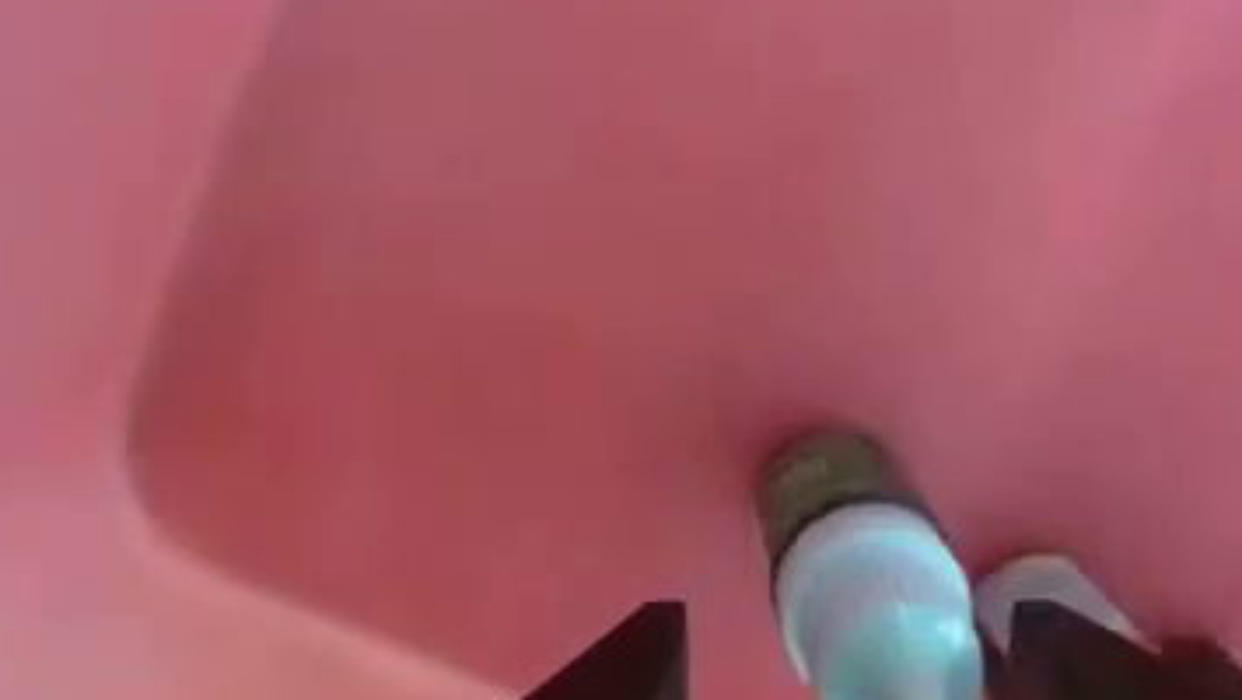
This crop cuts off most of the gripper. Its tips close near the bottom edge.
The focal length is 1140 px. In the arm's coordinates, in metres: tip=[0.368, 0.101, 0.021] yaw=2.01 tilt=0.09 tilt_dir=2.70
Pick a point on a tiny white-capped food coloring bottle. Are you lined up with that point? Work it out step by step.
Tiny white-capped food coloring bottle: pixel (872, 596)
Where the gripper would land: (877, 672)
Offset right in the picture ≈ -0.002 m
Offset up in the picture ≈ 0.012 m
Picture right, in the arm's axes = (cos(yaw), sin(yaw)) = (cos(2.01), sin(2.01)) = (-0.425, 0.905)
Picture up, in the arm's axes = (-sin(yaw), cos(yaw)) = (-0.905, -0.425)
Move = offset right * picture right + offset up * picture up = -0.002 * (-0.425, 0.905) + 0.012 * (-0.905, -0.425) = (-0.010, -0.007) m
Goal = tip + move = (0.368, 0.101) + (-0.010, -0.007) = (0.358, 0.094) m
Distance to move = sqrt((-0.010)^2 + (-0.007)^2) = 0.012 m
Lined up (within 0.02 m)? 0.012 < 0.02, so yes
